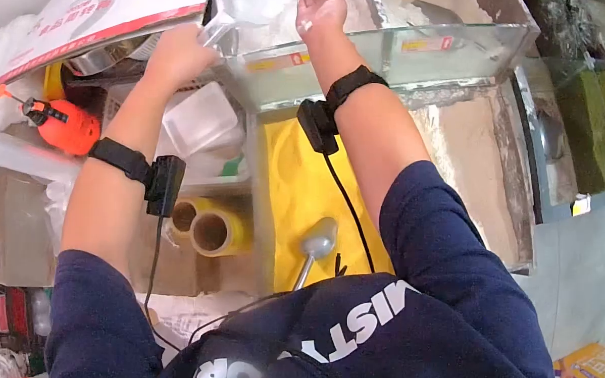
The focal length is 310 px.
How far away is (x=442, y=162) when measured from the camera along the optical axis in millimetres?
693

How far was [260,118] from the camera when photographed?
67.2 centimetres

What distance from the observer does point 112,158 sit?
0.258 metres

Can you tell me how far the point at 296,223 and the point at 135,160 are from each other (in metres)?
0.444

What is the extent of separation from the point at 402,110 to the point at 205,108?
589 millimetres

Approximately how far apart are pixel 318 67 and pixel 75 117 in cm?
72.5

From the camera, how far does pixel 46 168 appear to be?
68.2cm

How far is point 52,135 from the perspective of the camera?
0.642 m

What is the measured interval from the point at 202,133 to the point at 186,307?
806mm

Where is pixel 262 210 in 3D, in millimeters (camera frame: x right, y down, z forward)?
(-82, 45, 640)

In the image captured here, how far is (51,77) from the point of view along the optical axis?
58.1 cm

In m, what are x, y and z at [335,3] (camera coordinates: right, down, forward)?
(0.054, -0.249, 0.369)

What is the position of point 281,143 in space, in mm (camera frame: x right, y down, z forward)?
(-47, -104, 707)

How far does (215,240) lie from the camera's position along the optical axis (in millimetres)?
591

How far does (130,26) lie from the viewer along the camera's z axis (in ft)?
1.462

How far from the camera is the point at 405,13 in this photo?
571 mm
